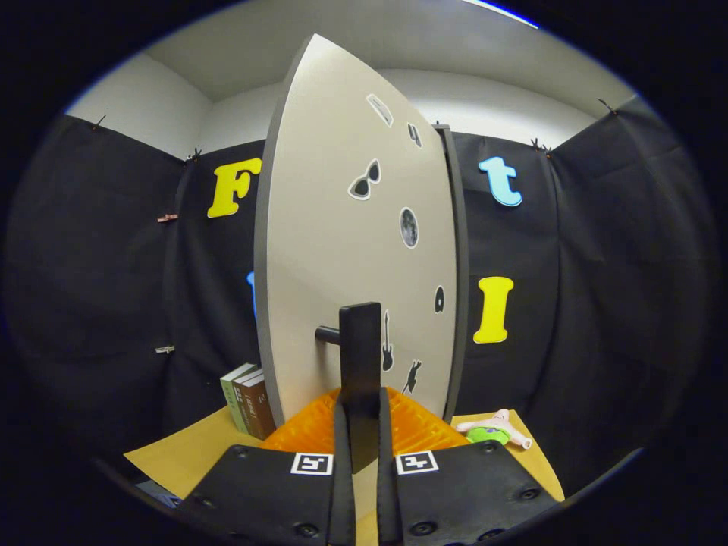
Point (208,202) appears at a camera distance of eighty-eight centimetres.
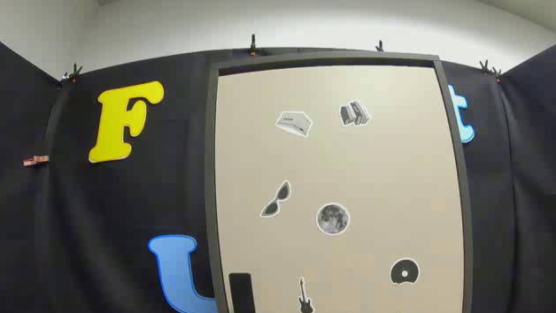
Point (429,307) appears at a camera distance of thirty-one centimetres.
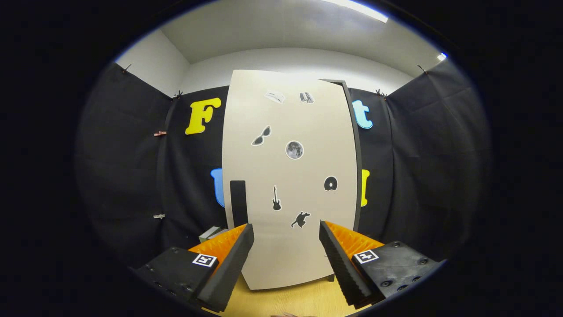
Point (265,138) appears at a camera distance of twenty-eight centimetres.
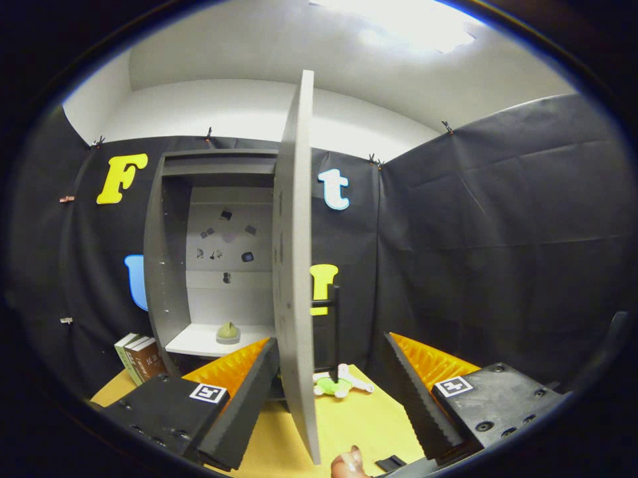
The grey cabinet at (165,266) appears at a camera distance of fifty-two centimetres.
